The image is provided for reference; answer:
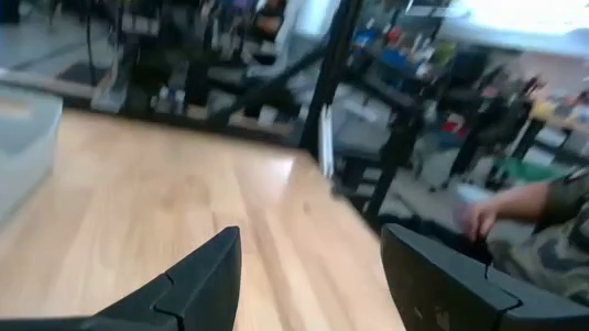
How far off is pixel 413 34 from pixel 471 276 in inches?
191.21

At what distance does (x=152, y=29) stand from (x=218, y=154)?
236 mm

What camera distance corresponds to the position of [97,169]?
474mm

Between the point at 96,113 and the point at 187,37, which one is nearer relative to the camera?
the point at 187,37

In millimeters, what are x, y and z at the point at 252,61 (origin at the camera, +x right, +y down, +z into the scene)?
(-149, -367, 1257)

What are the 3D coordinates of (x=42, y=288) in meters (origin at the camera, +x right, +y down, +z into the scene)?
(-0.207, 0.101, 0.276)

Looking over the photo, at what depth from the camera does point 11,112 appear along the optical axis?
0.429 meters

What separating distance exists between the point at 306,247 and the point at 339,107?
460mm

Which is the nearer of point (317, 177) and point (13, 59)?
point (317, 177)

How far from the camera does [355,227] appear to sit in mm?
544

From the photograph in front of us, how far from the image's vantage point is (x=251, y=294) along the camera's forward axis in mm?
345

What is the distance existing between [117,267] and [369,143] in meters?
0.677

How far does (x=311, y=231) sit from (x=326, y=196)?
5.37 inches

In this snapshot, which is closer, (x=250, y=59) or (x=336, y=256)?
(x=336, y=256)

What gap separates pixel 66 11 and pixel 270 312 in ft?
16.885

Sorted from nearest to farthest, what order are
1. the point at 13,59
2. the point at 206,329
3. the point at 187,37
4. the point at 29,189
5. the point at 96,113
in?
the point at 206,329, the point at 29,189, the point at 187,37, the point at 96,113, the point at 13,59

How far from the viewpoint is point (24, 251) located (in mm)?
306

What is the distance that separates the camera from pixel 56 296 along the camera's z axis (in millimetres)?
274

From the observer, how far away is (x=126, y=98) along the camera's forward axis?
0.675 m

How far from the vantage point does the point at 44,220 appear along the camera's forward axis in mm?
351

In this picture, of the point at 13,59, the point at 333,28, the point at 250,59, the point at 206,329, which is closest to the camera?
the point at 206,329

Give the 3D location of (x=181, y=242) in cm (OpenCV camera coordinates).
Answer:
(-12.6, 8.5, 38.6)

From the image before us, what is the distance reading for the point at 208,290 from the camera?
0.070 m
